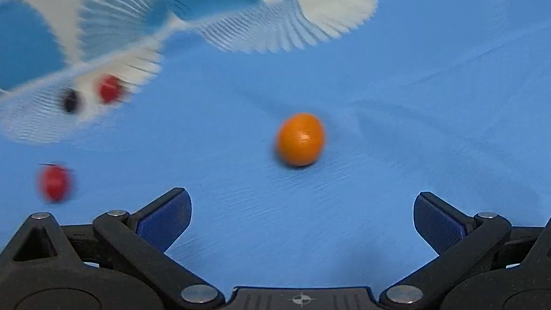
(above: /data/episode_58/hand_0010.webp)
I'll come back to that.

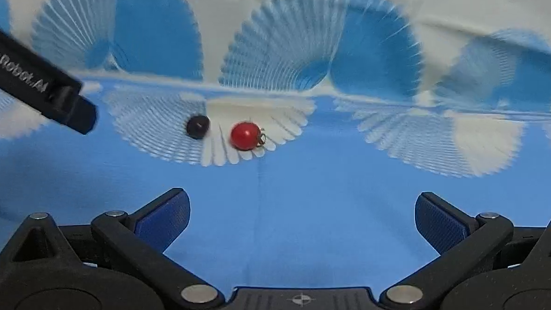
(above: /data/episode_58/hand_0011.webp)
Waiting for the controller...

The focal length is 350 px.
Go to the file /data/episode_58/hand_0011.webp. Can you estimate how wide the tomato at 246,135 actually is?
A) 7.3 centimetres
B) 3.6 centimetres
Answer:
B) 3.6 centimetres
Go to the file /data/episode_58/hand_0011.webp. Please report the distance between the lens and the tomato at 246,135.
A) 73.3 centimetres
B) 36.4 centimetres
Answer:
B) 36.4 centimetres
